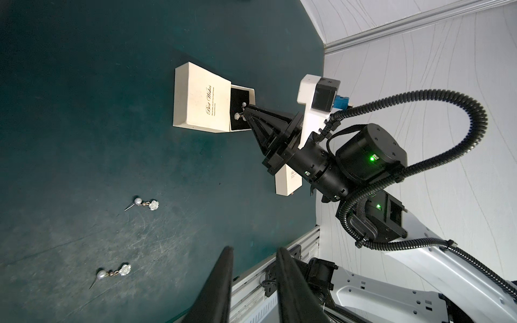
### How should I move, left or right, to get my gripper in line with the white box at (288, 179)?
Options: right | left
right

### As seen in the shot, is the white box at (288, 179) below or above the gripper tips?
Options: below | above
above

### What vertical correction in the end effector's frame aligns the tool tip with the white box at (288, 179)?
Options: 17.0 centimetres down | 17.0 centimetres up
17.0 centimetres down

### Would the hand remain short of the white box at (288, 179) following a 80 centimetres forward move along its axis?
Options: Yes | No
No

